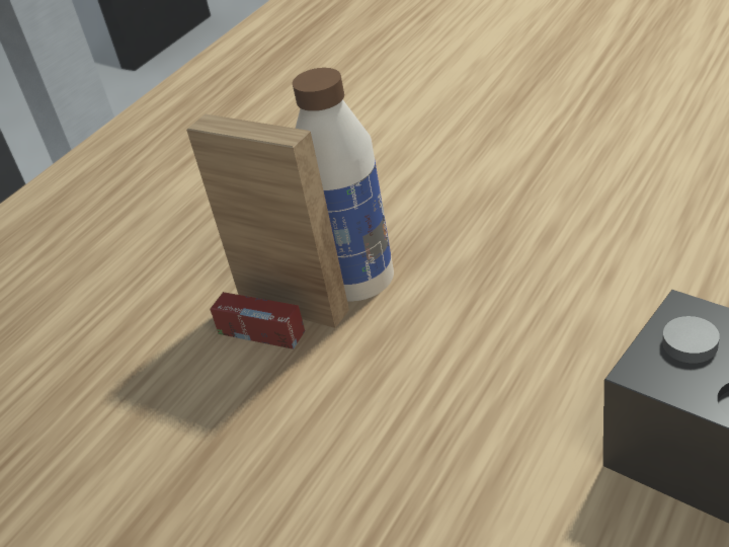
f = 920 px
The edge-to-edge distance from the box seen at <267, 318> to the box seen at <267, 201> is 0.010 m.
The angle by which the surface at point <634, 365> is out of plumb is 90°.
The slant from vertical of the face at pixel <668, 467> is 0°.
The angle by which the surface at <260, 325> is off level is 90°.
